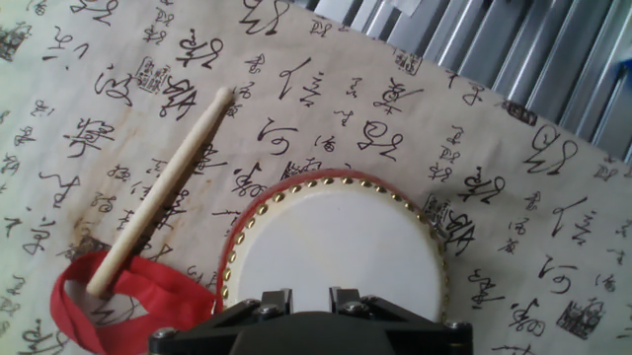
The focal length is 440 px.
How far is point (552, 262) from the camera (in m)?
0.43
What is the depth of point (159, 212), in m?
0.42
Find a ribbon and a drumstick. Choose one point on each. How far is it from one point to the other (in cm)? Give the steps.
Ribbon: at (179, 302), depth: about 39.9 cm
Drumstick: at (209, 119), depth: about 42.4 cm
Difference in the image plane: about 16.7 cm
Depth difference = 42.4 - 39.9 = 2.5 cm
Distance = sqrt(difference in the image plane^2 + depth difference^2) = sqrt(16.7^2 + 2.5^2) = 16.9 cm
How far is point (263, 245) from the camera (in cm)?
31.2
